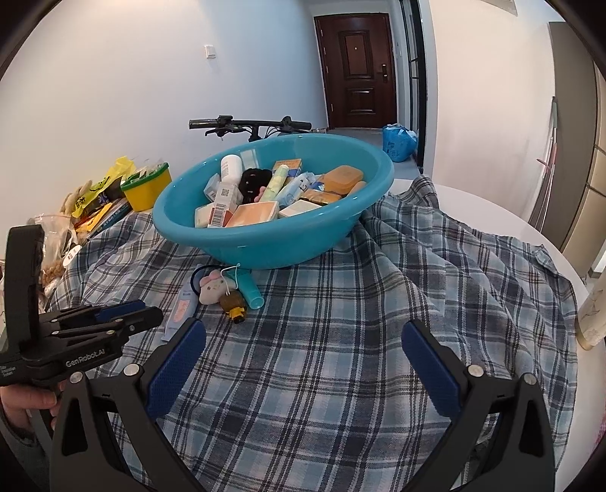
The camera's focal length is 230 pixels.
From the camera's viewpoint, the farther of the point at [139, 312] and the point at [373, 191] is the point at [373, 191].
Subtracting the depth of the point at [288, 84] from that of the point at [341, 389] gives -69.3 in.
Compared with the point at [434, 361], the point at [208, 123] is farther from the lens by 23.1 in.
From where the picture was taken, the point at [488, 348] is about 6.0 in away.
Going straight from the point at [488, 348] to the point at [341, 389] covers 5.8 in.
